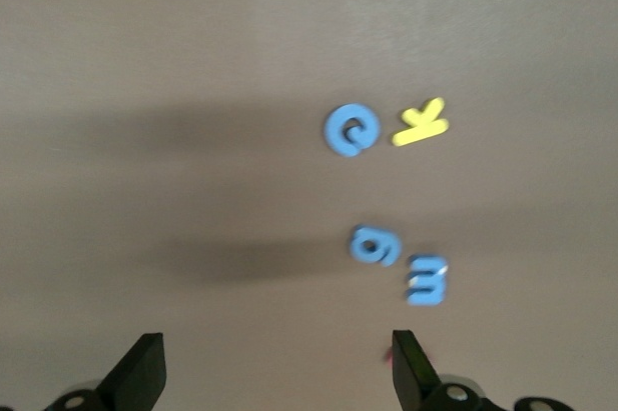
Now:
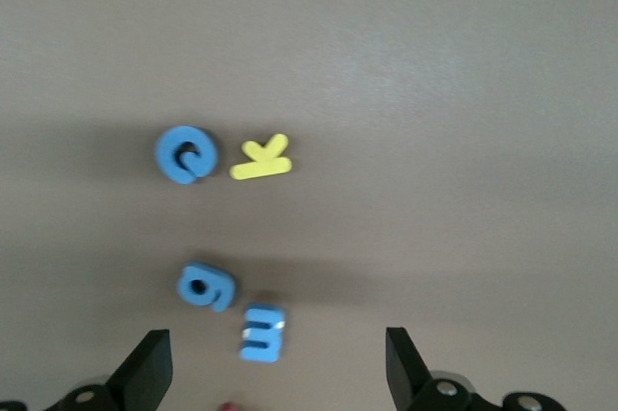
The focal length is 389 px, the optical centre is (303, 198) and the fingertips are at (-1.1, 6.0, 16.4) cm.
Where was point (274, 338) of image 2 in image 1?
[437, 283]
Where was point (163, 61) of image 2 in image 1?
[326, 47]
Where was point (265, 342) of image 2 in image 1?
[430, 287]
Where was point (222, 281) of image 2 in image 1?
[389, 238]
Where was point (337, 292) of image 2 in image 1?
[493, 235]
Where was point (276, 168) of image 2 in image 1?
[434, 130]
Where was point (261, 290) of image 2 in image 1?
[424, 242]
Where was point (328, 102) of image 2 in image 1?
[476, 61]
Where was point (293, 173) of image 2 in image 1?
[449, 132]
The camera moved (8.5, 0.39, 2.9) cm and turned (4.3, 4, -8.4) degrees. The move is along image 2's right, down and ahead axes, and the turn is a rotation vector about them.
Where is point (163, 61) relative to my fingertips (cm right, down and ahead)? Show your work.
Same point in image 1: (326, 47)
Lens distortion: small
Without the rotation = (326, 47) rotated by (-4.3, -4, 8.4) degrees = (318, 83)
Shift in x = 318 - 163 = 155 px
Pixels from centre = 318 - 303 = 15 px
Depth = (focal length · move right - pixels from centre · move ahead) / shift = (389 · 8.5 - 15 · 2.9) / 155 = (3306.5 - 43.5) / 155 = 3263 / 155 = 21.1 cm
Right of the camera = (x - centre x) · depth / focal length = (163 - 303) · 21.1 / 389 = -7.6 cm
Down from the camera = (y - centre y) · depth / focal length = (61 - 198) · 21.1 / 389 = -7.4 cm
Offset = (right, down, depth) - fingertips = (-7.6, -7.4, 21.1) - (-1.1, 6.0, 16.4) = (-6.5, -13.4, 4.7) cm
Would the fingertips close on that exact spot? no
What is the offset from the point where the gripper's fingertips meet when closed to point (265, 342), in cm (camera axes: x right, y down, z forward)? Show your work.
Same point in image 1: (430, 287)
Lens distortion: small
Without the rotation = (430, 287) rotated by (-4.3, -4, 8.4) degrees = (387, 332)
Shift in x = 387 - 265 = 122 px
Pixels from centre = 387 - 303 = 84 px
Depth = (focal length · move right - pixels from centre · move ahead) / shift = (389 · 8.5 - 84 · 2.9) / 122 = (3306.5 - 243.6) / 122 = 3062.9 / 122 = 25.1 cm
Right of the camera = (x - centre x) · depth / focal length = (265 - 303) · 25.1 / 389 = -2.5 cm
Down from the camera = (y - centre y) · depth / focal length = (342 - 198) · 25.1 / 389 = 9.3 cm
Offset = (right, down, depth) - fingertips = (-2.5, 9.3, 25.1) - (-1.1, 6.0, 16.4) = (-1.4, 3.3, 8.7) cm
Would the fingertips close on that exact spot? no
